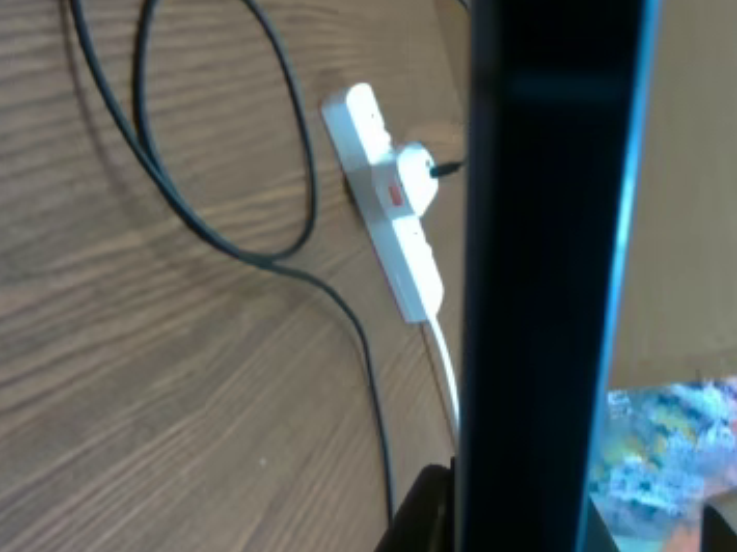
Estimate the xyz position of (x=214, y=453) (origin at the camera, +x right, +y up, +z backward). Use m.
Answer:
(-0.075, -0.089, -0.356)

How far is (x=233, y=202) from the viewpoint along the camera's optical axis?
408 millimetres

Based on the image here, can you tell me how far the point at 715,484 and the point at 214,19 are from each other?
0.93 m

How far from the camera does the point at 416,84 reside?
0.74m

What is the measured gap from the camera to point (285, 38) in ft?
1.62

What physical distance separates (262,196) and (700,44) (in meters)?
0.62

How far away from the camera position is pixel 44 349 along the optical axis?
0.927 feet

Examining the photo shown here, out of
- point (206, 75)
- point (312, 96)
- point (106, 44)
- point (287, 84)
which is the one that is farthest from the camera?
point (312, 96)

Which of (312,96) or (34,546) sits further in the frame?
(312,96)

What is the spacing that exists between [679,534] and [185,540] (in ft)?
2.97

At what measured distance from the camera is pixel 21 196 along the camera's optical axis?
0.939 feet

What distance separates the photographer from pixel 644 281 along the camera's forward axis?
2.881ft

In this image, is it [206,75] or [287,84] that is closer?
[206,75]

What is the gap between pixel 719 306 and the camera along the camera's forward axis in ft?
2.80

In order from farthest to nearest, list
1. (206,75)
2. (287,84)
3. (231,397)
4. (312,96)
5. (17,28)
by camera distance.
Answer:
1. (312,96)
2. (287,84)
3. (206,75)
4. (231,397)
5. (17,28)

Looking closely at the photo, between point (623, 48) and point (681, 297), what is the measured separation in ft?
3.03

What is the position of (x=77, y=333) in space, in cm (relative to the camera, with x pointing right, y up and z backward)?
(-11.7, -2.3, -29.7)

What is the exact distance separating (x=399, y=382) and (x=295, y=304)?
155mm

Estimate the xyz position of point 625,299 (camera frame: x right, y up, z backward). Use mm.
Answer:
(357, -33, -896)

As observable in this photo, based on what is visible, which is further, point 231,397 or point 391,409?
point 391,409

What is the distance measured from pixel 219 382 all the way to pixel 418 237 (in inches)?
10.55

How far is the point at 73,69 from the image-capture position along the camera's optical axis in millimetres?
319

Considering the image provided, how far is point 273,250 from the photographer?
434 mm
